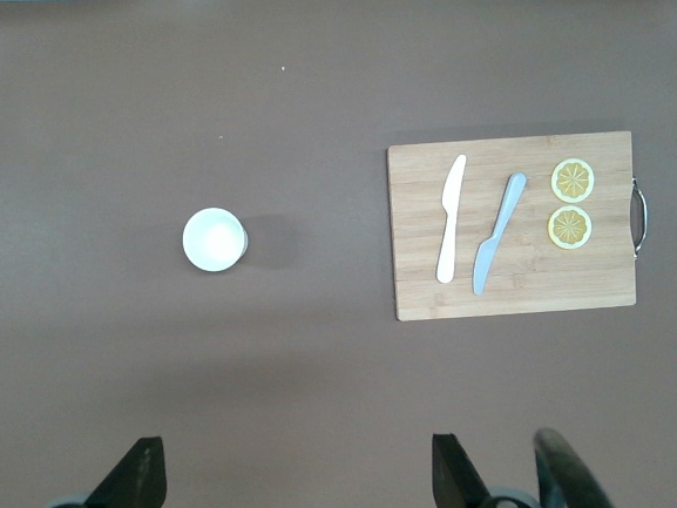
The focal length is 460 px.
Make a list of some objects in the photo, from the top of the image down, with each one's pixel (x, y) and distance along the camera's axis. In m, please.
- yellow lemon slice: [573, 180], 0.621 m
- blue knife: [516, 182], 0.618 m
- white knife: [452, 189], 0.621 m
- yellow lemon slice: [569, 228], 0.625 m
- white cup: [215, 239], 0.567 m
- wooden cutting board: [528, 273], 0.629 m

